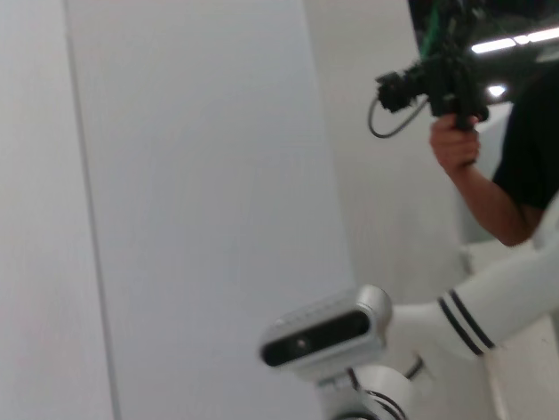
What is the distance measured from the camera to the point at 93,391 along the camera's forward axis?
2.487 ft

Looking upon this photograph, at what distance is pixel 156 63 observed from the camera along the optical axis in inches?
35.39

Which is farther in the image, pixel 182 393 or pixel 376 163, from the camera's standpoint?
pixel 376 163

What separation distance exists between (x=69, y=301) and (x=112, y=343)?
0.377 feet

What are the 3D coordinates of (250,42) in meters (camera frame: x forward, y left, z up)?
(0.902, 0.049, 0.278)

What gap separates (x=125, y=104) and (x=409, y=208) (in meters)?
1.151

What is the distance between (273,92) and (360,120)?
941mm

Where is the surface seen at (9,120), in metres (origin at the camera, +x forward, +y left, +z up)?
(0.687, 0.341, 0.113)

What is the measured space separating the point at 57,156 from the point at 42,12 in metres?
0.234

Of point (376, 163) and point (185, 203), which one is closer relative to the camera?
point (185, 203)

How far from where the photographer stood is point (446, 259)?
1.776 meters

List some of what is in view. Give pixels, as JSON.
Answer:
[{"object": "person", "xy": [523, 166]}]

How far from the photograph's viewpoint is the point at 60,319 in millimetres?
711

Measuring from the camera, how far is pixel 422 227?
179.5 cm

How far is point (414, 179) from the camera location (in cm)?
182.6

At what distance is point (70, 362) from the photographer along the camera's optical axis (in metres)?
0.715

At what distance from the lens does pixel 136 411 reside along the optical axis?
80.3cm
